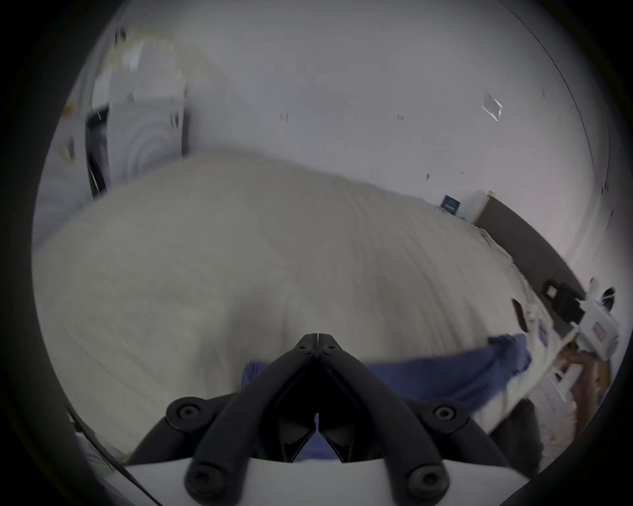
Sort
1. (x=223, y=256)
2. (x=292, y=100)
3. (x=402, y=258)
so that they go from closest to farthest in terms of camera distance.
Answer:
(x=223, y=256), (x=402, y=258), (x=292, y=100)

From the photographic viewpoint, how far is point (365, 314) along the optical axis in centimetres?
27.6

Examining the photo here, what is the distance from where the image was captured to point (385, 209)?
0.67 metres

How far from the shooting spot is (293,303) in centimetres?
25.4

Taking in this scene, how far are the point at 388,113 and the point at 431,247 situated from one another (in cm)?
83.9

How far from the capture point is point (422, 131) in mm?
869

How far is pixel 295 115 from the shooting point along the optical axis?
856 millimetres

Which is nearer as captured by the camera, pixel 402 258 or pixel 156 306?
pixel 156 306

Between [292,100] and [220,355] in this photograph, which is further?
[292,100]

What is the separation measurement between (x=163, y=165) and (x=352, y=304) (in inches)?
29.27

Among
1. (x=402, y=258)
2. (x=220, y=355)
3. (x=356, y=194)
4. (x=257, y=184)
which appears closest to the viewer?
(x=220, y=355)

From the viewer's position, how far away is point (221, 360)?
0.544 feet

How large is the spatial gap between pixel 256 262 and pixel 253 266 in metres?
0.01

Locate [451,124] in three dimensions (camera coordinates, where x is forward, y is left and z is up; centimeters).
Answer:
(80.3, -86.8, 83.2)

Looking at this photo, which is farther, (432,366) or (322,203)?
(322,203)

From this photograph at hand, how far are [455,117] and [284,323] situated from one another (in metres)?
1.45

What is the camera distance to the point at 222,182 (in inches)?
18.14

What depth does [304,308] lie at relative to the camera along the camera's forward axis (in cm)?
25.4

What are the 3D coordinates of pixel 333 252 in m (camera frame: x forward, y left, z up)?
(0.366, -0.032, 0.003)

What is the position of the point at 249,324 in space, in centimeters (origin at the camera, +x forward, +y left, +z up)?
(21.0, 8.2, -8.8)

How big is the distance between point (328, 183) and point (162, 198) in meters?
0.56

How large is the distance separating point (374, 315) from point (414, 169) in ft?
3.71

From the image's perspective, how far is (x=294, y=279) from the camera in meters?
0.29
